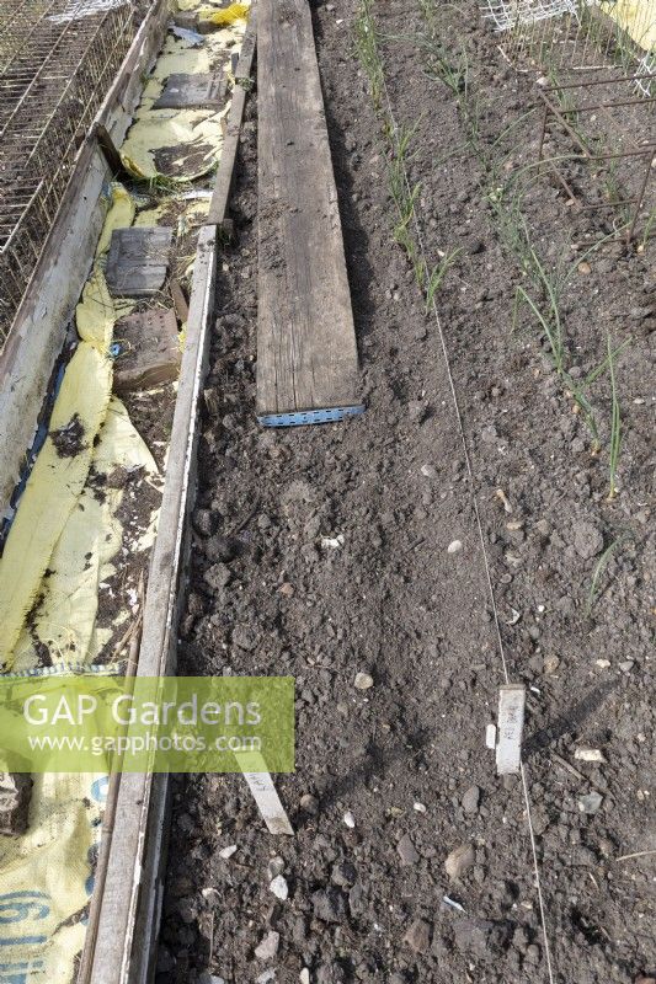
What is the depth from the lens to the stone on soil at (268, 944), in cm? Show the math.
Edge pixels: (278, 932), (259, 959)
Actual size across the line of sight ≈ 7.9 cm
Apparent size = sqrt((278 - 259)^2 + (959 - 932)^2) = 33 px
Focal length ≈ 730 px
Distance from the camera = focal length * actual size / apparent size = 730 * 7.9 / 33 = 174.8 cm
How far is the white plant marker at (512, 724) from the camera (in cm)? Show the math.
Edge pixels: (512, 684), (507, 774)
Actual size across the line of sight ≈ 21.2 cm
Apparent size = sqrt((512 - 507)^2 + (774 - 684)^2) = 90 px
Distance from the camera = focal length * actual size / apparent size = 730 * 21.2 / 90 = 172.0 cm
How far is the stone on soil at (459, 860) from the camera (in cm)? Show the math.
Edge pixels: (473, 847), (447, 875)
Actual size across the line of sight ≈ 9.6 cm
Apparent size = sqrt((473 - 447)^2 + (875 - 847)^2) = 38 px
Distance from the camera = focal length * actual size / apparent size = 730 * 9.6 / 38 = 184.4 cm
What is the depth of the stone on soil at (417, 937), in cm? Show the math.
Edge pixels: (417, 919), (417, 953)
Actual size across the line of sight ≈ 8.0 cm
Apparent size = 953 - 919 = 34 px
Distance from the camera = focal length * actual size / apparent size = 730 * 8.0 / 34 = 171.8 cm
